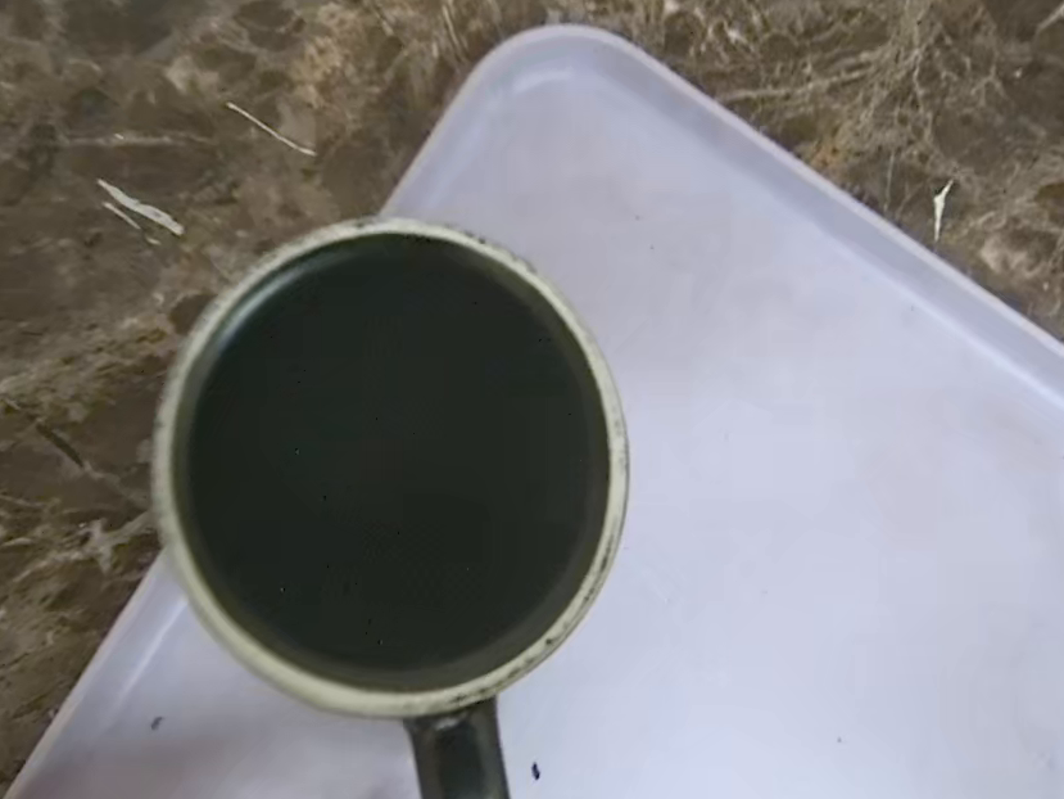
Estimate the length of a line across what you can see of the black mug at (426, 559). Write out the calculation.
Physical size ≈ 7.4 cm
Edges: (156, 484), (590, 606)
Apparent size = √((590 − 156)² + (606 − 484)²) = 451 px
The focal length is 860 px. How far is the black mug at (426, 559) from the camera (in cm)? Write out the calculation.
Depth = focal length × physical size ÷ apparent size = 860 × 7.4 ÷ 451 = 14.1 cm
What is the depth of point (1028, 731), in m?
0.25
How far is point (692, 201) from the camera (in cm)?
25.5
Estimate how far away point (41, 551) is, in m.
0.23
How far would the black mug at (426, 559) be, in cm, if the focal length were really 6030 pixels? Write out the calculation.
Depth = focal length × physical size ÷ apparent size = 6030 × 7.4 ÷ 451 = 98.9 cm
